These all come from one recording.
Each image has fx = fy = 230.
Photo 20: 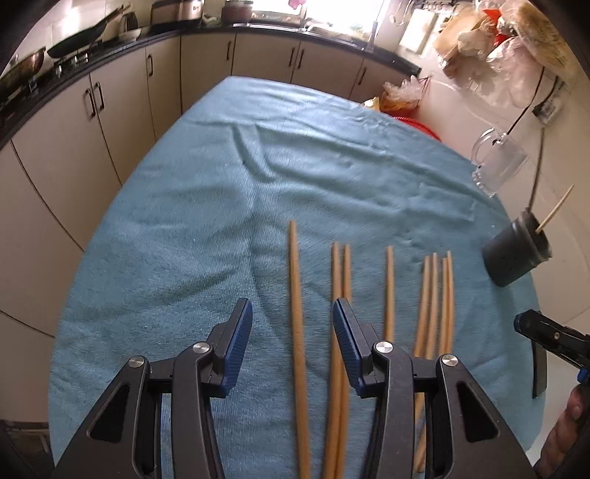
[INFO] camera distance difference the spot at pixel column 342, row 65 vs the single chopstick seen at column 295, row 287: 80.8 cm.
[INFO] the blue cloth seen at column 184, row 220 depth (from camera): 17.4 cm.
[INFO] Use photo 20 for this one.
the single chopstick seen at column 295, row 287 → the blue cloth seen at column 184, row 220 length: 10.6 cm.
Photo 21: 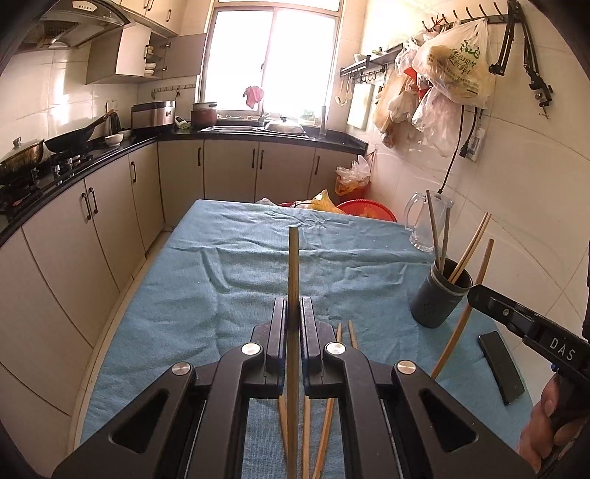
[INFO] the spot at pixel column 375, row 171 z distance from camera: 125.6 cm.
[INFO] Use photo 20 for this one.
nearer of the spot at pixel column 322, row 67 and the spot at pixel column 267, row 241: The spot at pixel column 267, row 241.
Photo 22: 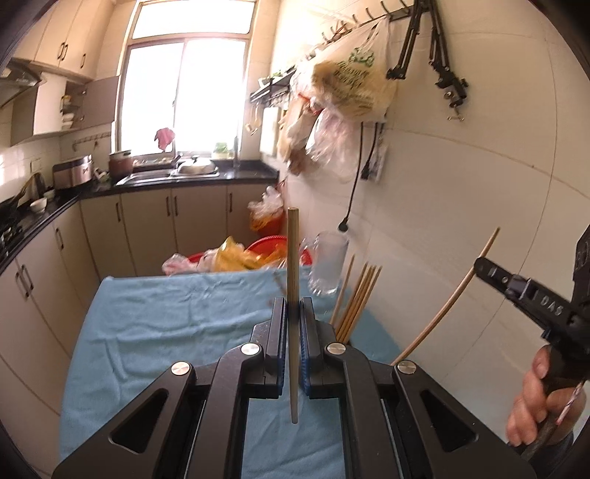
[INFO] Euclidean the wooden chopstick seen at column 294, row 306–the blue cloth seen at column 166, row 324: 42.8 cm.
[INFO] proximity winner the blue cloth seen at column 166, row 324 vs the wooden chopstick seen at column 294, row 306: The wooden chopstick.
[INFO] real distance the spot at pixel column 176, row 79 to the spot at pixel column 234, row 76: 51.9 cm.
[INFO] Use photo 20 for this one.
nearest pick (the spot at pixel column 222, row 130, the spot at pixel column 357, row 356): The spot at pixel column 357, row 356.
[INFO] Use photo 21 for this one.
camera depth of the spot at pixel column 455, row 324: 33.4 cm.
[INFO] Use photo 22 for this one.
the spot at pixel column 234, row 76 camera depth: 152.9 cm.
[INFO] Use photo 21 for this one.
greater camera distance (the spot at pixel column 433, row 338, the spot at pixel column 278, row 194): The spot at pixel column 278, row 194.
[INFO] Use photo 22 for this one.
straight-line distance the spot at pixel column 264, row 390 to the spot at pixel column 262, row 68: 215.7 cm.
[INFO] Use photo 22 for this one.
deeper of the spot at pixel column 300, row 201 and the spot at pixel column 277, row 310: The spot at pixel column 300, row 201.
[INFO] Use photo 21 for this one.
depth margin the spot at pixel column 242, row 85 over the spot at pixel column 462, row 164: 102.5 cm.
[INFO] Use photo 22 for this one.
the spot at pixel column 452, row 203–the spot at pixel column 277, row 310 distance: 48.7 cm.
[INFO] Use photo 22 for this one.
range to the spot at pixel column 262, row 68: 151.1 cm.
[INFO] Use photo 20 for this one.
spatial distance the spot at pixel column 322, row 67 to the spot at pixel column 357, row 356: 142.0 cm.
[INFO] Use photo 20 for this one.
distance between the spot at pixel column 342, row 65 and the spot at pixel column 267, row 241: 133.1 cm.
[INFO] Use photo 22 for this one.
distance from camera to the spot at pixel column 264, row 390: 6.8 cm.
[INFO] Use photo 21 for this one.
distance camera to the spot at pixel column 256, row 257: 41.9 cm.
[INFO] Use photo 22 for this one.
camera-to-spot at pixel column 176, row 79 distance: 135.9 cm.
